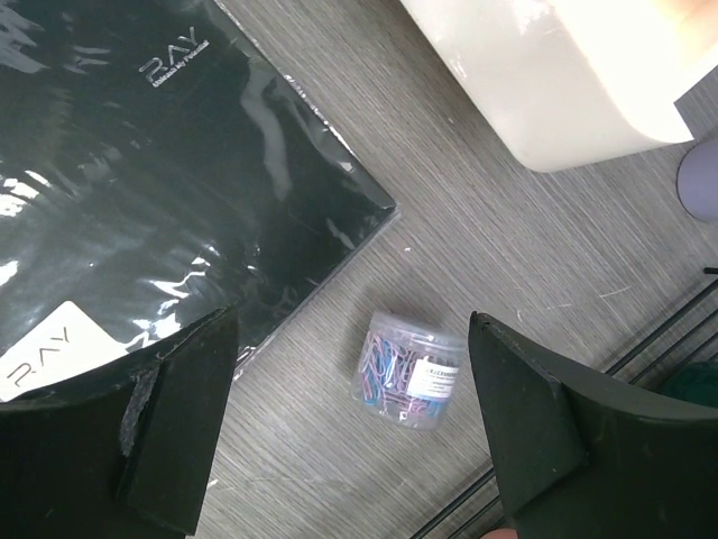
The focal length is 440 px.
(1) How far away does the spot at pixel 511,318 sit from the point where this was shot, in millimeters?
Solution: 312 millimeters.
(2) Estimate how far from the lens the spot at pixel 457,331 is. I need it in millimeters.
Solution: 305 millimeters.
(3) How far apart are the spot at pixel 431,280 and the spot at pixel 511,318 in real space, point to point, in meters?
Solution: 0.066 meters.
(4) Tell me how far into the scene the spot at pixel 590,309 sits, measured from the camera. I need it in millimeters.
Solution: 325 millimeters.
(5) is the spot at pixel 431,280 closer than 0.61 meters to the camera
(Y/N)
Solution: Y.
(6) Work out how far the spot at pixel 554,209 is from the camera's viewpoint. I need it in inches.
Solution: 12.4 inches.
